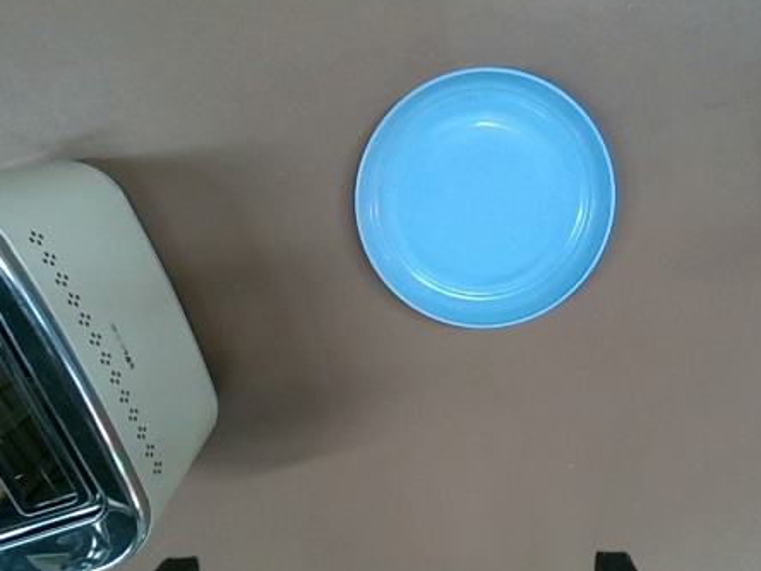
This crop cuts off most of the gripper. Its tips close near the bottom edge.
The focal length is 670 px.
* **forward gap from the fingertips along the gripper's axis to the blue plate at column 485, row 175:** 36.4 cm.
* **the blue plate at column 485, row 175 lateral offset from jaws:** 4.2 cm right.
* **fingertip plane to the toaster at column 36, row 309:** 19.8 cm.
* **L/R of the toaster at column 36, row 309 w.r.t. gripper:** Left.
